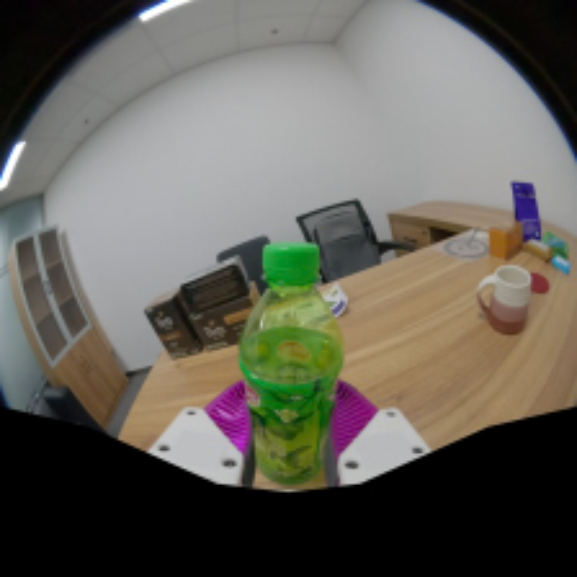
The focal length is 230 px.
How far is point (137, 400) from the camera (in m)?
0.36
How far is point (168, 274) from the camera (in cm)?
159.5
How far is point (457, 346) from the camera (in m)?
0.24
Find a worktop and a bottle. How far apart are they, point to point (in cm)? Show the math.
Worktop: at (426, 349), depth ~ 27.0 cm
Bottle: at (289, 367), depth ~ 8.9 cm
Difference across the image ~ 20.3 cm
Depth difference = 27.0 - 8.9 = 18.1 cm
Straight-line distance = sqrt(difference across the image**2 + depth difference**2) = sqrt(20.3**2 + 18.1**2) = 27.2 cm
